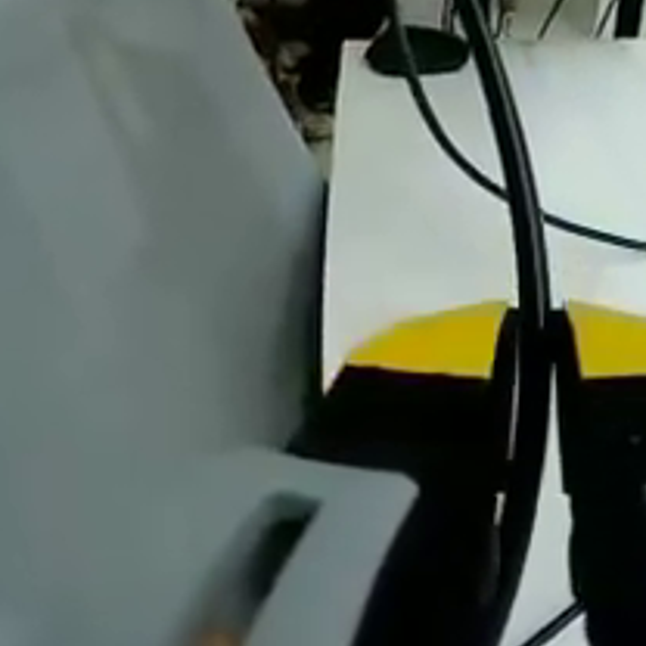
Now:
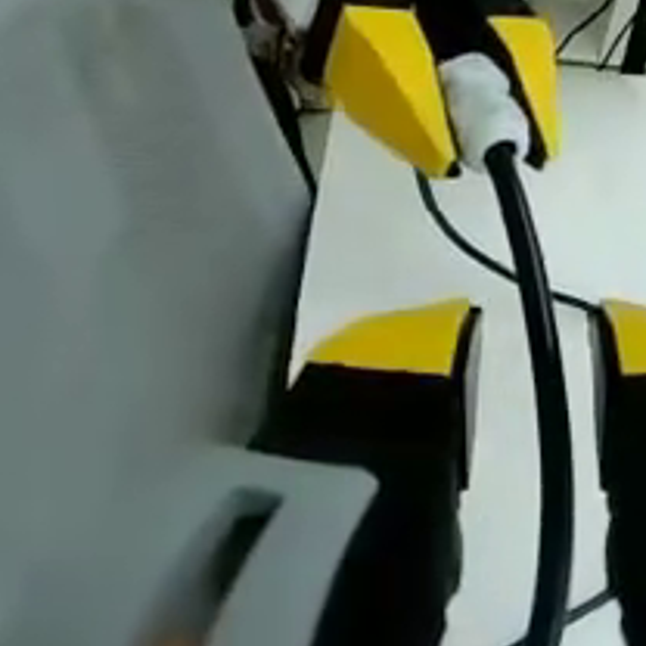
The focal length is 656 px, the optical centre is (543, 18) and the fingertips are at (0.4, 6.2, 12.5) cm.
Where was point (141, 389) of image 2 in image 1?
[165, 374]
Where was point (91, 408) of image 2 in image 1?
[113, 392]
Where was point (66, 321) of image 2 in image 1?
[84, 299]
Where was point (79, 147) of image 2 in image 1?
[89, 122]
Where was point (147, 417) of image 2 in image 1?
[173, 403]
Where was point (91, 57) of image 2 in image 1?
[95, 37]
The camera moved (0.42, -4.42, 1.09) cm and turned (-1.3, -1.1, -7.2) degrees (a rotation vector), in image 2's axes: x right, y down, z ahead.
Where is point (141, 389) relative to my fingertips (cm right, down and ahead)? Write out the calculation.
Match in image 1: (165, 374)
Lens distortion: too large to triangulate
Estimated depth ≈ 23.0 cm
Right of the camera ≈ -19.0 cm
Down from the camera ≈ 17.6 cm
Offset = (right, down, depth) - fingertips = (-19.0, 17.6, 23.0) - (0.4, 6.2, 12.5) = (-19.4, 11.4, 10.5) cm
Between the fingers? no
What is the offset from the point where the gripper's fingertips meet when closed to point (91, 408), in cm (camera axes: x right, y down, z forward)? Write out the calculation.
Match in image 1: (113, 392)
Lens distortion: too large to triangulate
Estimated depth ≈ 19.5 cm
Right of the camera ≈ -19.5 cm
Down from the camera ≈ 16.9 cm
Offset = (right, down, depth) - fingertips = (-19.5, 16.9, 19.5) - (0.4, 6.2, 12.5) = (-19.9, 10.7, 7.0) cm
Between the fingers? no
